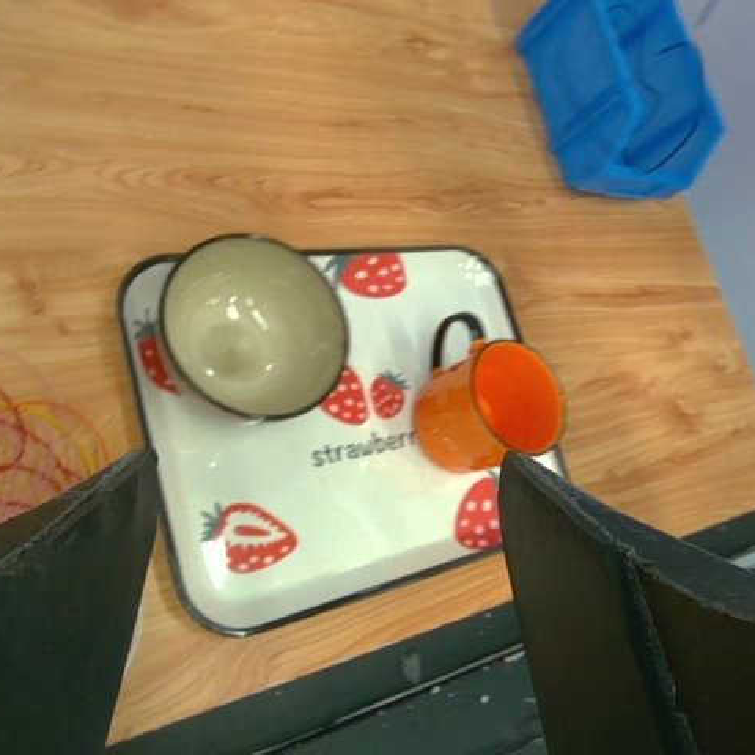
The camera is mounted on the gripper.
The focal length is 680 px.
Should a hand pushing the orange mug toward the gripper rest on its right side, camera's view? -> yes
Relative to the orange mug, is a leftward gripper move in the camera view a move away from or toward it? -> away from
